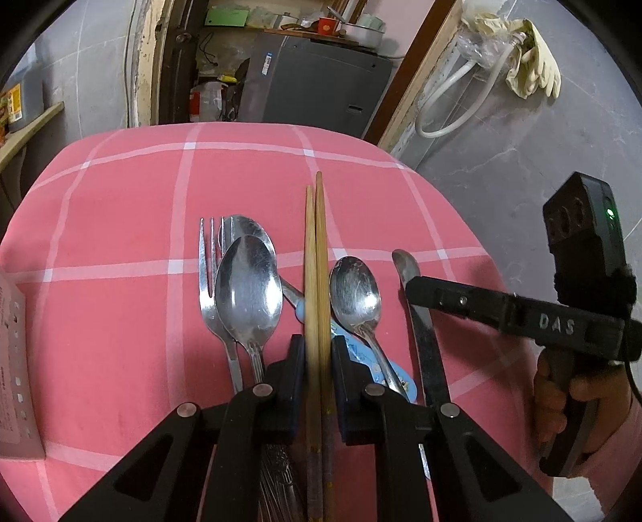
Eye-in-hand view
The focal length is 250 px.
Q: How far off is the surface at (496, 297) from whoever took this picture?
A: 0.098 m
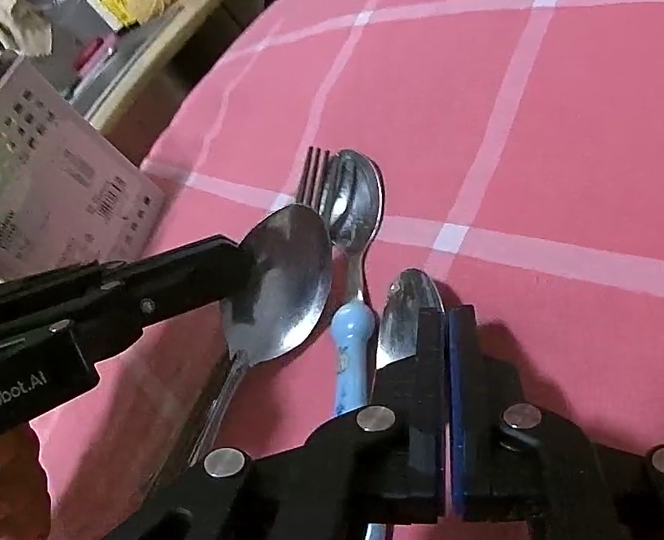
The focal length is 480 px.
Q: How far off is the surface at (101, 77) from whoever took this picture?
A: 0.803 m
